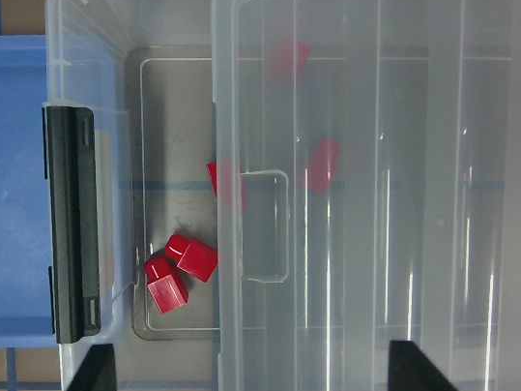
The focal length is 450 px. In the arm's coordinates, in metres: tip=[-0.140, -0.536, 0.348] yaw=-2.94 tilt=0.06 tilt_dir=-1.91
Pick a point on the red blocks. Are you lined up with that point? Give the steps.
Red blocks: pixel (201, 260)
Where the gripper would land: (218, 223)
Error right in the image: about -0.019 m
Error up in the image: about -0.035 m
Image right, in the arm's axes = (cos(yaw), sin(yaw)) = (cos(-2.94), sin(-2.94)) = (-0.980, -0.200)
Image up, in the arm's axes = (-sin(yaw), cos(yaw)) = (0.200, -0.980)
Move = error right * image right + error up * image up = -0.019 * (-0.980, -0.200) + (-0.035) * (0.200, -0.980) = (0.012, 0.038) m
Target = tip + move = (-0.140, -0.536) + (0.012, 0.038) = (-0.128, -0.498) m
Length of the move = sqrt(0.012^2 + 0.038^2) = 0.040 m
Lined up (within 0.02 m)? 0.040 >= 0.02, so no
